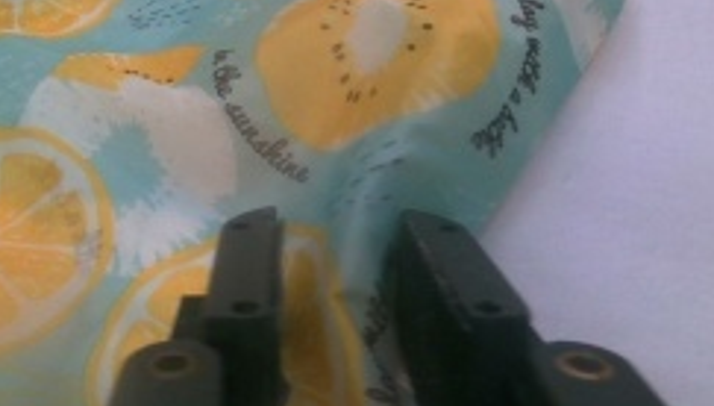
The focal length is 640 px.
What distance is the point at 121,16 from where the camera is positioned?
0.437ft

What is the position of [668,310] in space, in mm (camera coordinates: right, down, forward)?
(55, 19, 121)

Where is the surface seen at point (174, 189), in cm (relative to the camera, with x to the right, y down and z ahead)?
(-2.9, -0.2, 9.8)

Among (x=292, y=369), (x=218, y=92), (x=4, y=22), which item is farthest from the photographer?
(x=4, y=22)

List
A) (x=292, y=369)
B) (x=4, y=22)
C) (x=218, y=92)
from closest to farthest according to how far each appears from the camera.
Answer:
(x=292, y=369)
(x=218, y=92)
(x=4, y=22)

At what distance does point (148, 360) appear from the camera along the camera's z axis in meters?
0.07

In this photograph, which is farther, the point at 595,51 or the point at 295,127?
the point at 595,51

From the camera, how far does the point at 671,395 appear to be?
113 mm

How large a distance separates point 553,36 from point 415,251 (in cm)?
5.7

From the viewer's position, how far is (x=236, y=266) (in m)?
0.08

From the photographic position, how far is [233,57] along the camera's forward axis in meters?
0.12

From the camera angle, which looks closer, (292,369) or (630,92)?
(292,369)

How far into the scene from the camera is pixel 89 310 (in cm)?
8.5

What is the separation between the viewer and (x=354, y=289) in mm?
89

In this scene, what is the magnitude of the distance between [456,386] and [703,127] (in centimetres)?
10.1

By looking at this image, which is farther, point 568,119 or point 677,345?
point 568,119

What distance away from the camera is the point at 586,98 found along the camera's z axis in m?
0.15

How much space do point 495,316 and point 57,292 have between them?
2.31 inches

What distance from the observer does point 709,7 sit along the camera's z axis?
6.58 inches

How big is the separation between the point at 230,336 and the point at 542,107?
0.08 metres

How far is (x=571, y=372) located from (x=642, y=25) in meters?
0.12

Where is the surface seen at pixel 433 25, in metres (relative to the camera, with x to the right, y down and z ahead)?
(0.011, -0.028, 0.102)

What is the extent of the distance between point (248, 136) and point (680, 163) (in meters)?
0.09
